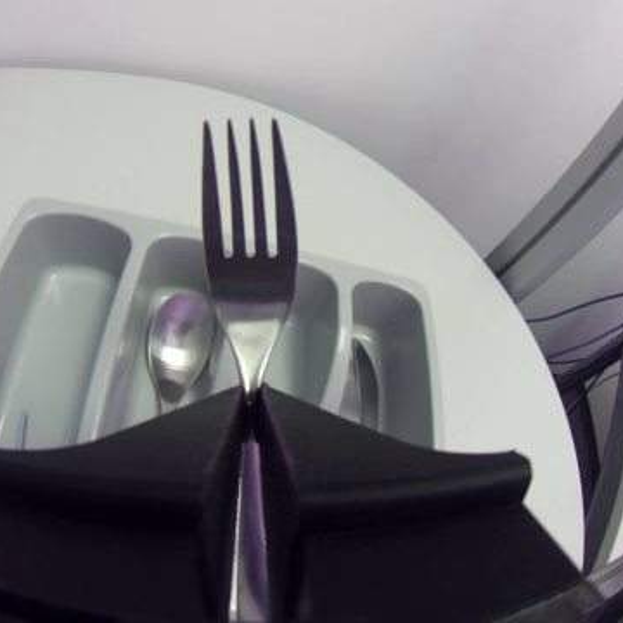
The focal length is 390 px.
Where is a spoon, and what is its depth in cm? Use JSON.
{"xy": [177, 338], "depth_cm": 24.3}
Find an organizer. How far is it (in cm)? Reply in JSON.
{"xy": [49, 312], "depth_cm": 24.8}
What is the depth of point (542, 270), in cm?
34.9
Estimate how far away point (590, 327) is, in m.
0.724
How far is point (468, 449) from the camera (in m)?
0.266
